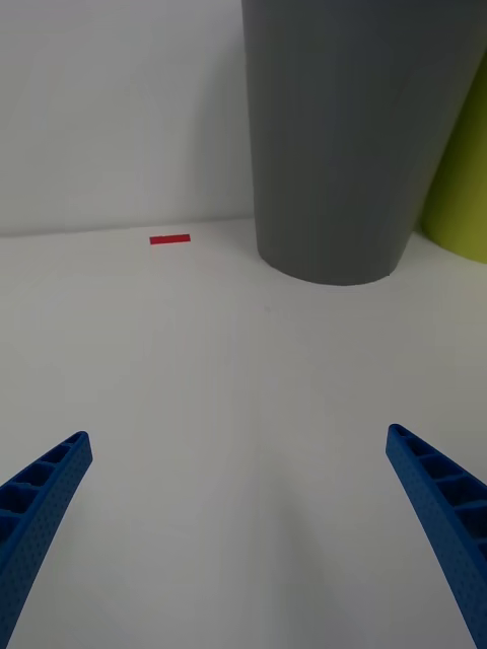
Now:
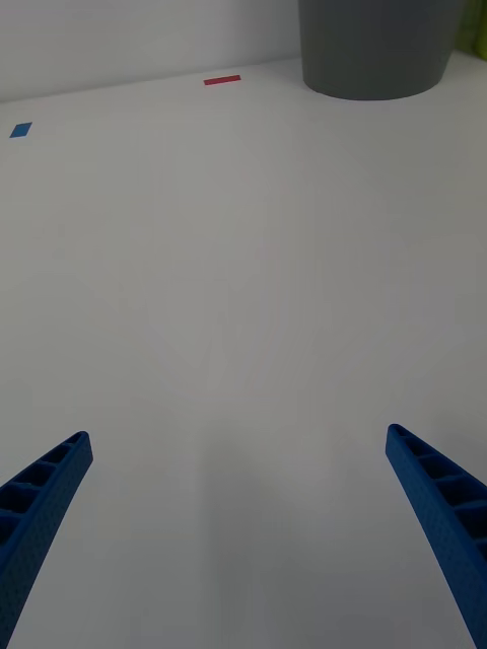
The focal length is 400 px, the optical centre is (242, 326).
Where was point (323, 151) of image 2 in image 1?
[280, 359]
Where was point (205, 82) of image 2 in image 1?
[151, 240]
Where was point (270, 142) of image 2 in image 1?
[219, 338]
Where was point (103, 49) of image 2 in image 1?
[37, 201]
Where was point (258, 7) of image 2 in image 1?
[209, 174]
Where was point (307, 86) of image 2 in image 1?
[262, 258]
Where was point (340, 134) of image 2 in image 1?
[299, 332]
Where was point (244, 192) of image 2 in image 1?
[184, 425]
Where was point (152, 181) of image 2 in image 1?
[68, 394]
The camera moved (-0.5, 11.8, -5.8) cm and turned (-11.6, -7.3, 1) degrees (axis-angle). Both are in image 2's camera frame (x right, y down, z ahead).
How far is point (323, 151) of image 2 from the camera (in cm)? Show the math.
Same point in image 1: (280, 359)
Lens distortion: small
Corrected for the turn = (280, 359) rotated by (11.6, 7.3, -1) degrees = (333, 276)
Disparity in y = 276 − 151 = 125 px
Pixels from centre = 276 − 326 = -50 px
Depth = (focal length × move down − pixels from centre × move ahead) / disparity = (400 × 11.8 − (-50) × (-5.8)) / 125 = (4720 − 290) / 125 = 4430 / 125 = 35.4 cm
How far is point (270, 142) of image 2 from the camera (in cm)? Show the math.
Same point in image 1: (219, 338)
Lens distortion: small
Corrected for the turn = (219, 338) rotated by (11.6, 7.3, -1) degrees = (270, 256)
Disparity in y = 256 − 142 = 114 px
Pixels from centre = 256 − 326 = -70 px
Depth = (focal length × move down − pixels from centre × move ahead) / disparity = (400 × 11.8 − (-70) × (-5.8)) / 114 = (4720 − 406) / 114 = 4314 / 114 = 37.8 cm
